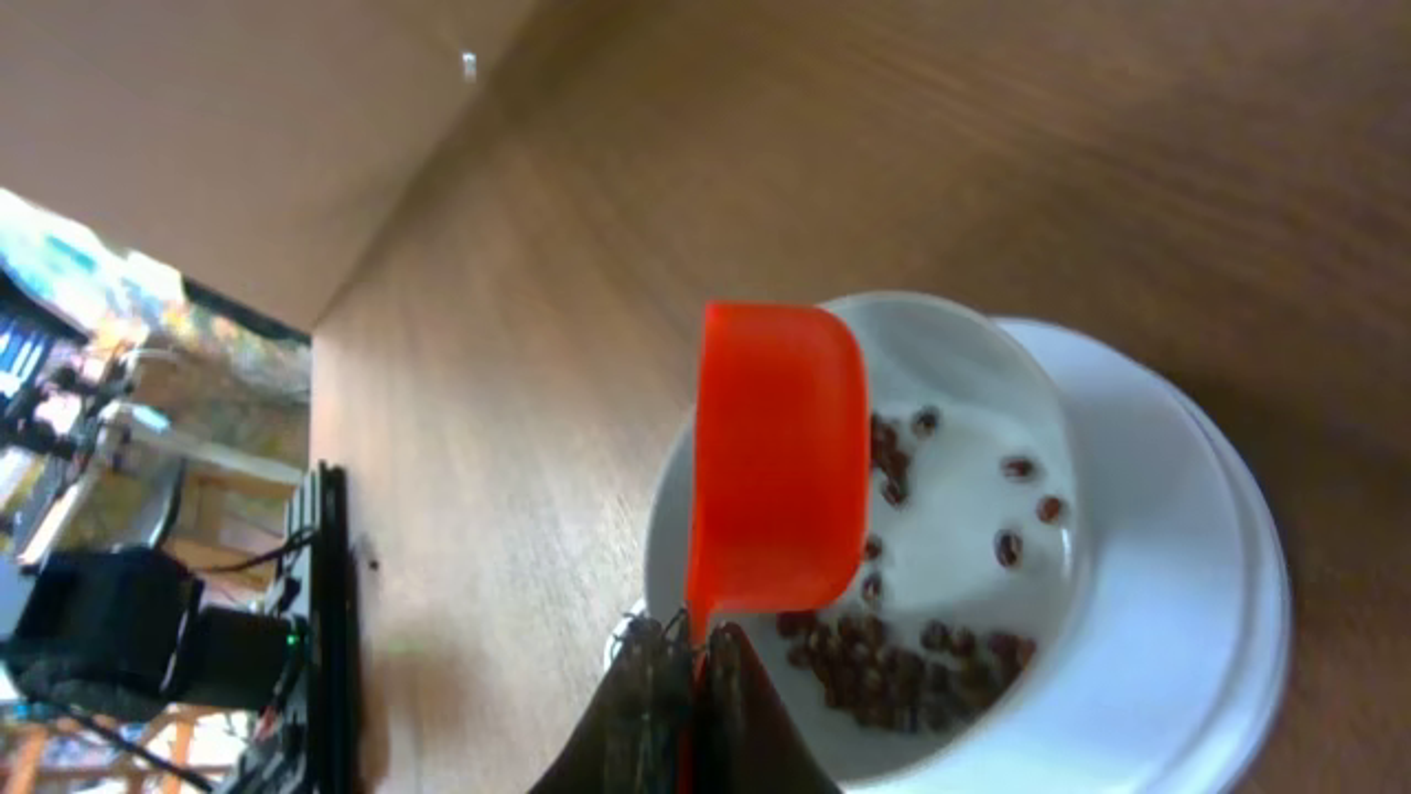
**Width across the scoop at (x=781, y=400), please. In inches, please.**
0.9 inches

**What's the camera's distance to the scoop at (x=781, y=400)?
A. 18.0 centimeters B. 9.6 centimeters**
B

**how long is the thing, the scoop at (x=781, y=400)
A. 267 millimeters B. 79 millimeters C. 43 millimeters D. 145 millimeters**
C

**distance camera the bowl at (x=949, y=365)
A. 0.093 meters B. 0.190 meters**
B

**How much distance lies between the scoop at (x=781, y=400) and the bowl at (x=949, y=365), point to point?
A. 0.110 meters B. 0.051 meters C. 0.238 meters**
A

